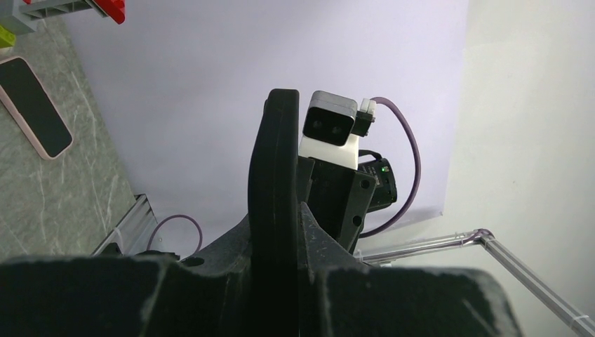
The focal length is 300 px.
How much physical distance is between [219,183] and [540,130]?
0.982m

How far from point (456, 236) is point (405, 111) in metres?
0.406

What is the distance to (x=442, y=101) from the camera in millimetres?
810

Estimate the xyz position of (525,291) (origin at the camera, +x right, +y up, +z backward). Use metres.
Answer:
(0.951, -0.505, -1.246)

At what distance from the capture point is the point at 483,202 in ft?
3.363

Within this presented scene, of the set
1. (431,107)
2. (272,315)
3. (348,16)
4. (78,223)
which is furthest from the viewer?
(431,107)

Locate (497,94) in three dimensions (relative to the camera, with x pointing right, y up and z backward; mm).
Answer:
(575, 217, -858)

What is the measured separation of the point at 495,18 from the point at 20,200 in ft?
3.469

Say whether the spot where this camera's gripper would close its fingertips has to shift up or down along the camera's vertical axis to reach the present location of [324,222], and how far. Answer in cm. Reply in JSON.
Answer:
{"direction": "down", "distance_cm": 3.0}

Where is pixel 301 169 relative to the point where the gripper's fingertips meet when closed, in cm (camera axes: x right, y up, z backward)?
(1.0, 1.8, -11.4)

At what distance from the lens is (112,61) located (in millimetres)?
646

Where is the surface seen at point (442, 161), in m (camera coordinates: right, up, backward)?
(0.436, 0.028, -0.901)

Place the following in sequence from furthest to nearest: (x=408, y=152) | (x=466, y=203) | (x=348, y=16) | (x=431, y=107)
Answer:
(x=466, y=203), (x=408, y=152), (x=431, y=107), (x=348, y=16)

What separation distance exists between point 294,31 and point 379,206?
46.9cm

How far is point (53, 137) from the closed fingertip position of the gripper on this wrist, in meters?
0.525

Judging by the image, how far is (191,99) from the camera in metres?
0.694

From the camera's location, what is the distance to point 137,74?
0.662 meters

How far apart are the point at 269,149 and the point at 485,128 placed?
3.274 ft

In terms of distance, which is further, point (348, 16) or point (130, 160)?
point (130, 160)

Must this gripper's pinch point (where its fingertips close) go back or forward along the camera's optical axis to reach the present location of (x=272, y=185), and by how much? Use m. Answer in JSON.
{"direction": "back", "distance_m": 0.062}

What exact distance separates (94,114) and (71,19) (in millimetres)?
190

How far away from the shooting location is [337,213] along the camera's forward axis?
0.272m

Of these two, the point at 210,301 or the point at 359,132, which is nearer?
the point at 210,301

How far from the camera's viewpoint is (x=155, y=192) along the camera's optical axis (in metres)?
0.786

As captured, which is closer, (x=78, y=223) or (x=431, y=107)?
(x=78, y=223)

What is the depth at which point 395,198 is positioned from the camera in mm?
353

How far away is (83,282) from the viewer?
0.033m
